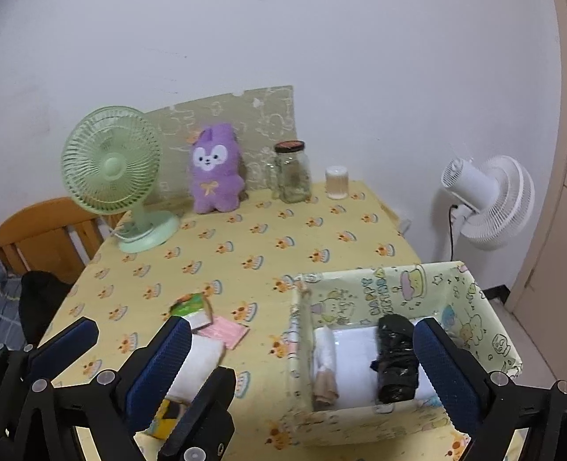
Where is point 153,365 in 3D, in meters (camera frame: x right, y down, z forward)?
(-0.043, 0.043, 0.073)

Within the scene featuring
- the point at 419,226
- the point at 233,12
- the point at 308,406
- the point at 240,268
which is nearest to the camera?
the point at 308,406

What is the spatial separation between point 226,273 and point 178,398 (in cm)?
24.0

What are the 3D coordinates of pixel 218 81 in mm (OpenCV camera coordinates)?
(-170, -379, 609)

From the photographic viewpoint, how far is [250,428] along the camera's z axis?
22.6cm

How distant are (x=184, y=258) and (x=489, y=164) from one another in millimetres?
844

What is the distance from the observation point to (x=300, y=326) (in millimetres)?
234

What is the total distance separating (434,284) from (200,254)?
1.362 ft

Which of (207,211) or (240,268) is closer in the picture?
(240,268)

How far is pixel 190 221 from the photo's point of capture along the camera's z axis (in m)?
0.65

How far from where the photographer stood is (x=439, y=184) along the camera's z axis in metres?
0.77

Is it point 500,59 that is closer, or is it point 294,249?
point 294,249

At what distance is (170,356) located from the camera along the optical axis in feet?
0.28

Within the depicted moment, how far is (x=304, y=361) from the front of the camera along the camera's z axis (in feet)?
0.70

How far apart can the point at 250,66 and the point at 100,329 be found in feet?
2.15

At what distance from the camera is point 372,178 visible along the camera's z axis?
2.487ft

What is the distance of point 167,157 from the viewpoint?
699mm

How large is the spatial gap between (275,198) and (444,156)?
0.54m

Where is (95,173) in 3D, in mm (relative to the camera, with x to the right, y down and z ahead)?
(-351, -108, 412)

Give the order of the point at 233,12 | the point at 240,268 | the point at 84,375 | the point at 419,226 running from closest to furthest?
the point at 84,375 → the point at 240,268 → the point at 233,12 → the point at 419,226

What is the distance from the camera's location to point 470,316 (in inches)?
8.75

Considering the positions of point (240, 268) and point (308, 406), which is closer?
point (308, 406)

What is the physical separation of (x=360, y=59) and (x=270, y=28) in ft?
0.80
